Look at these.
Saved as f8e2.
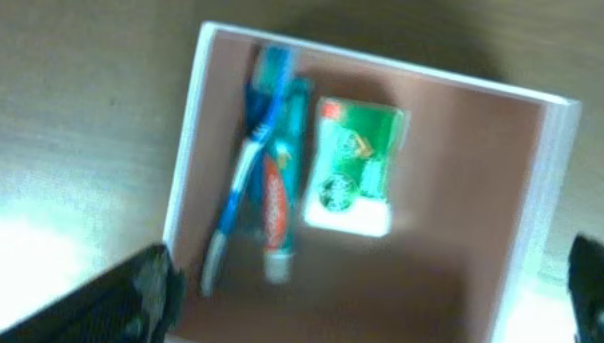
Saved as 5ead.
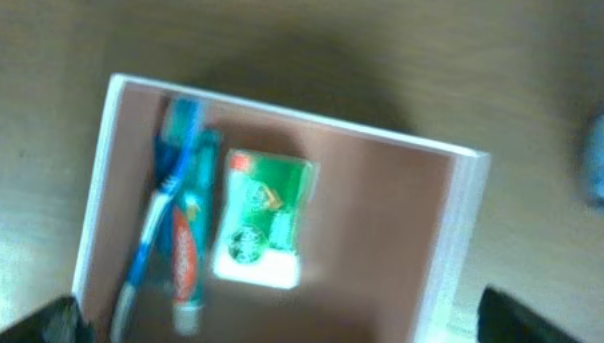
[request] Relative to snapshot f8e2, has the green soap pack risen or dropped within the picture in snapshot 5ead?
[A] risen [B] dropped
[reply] B
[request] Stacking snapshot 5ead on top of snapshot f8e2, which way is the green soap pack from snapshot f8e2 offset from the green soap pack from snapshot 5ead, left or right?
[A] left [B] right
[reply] B
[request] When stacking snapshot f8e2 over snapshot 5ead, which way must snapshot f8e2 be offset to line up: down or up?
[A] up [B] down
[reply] B
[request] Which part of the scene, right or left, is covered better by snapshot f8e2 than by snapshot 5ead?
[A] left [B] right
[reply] A
